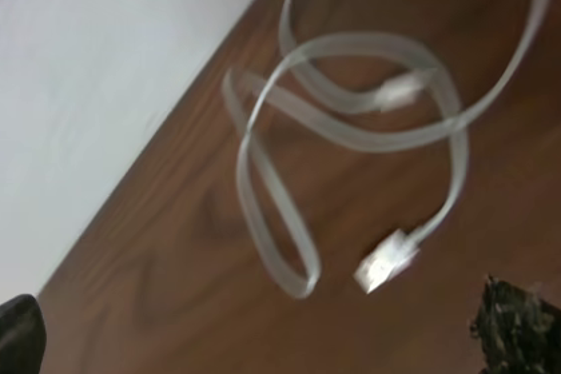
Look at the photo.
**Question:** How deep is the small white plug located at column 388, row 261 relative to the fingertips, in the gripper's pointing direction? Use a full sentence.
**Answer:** Moving straight along its axis, the tool tip reaches the level of the small white plug located at column 388, row 261 after 10.0 cm.

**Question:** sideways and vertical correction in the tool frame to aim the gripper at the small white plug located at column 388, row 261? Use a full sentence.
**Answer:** The alignment correction needed for the small white plug located at column 388, row 261 in the end effector's frame is 6.6 cm to the right and 5.0 cm down.

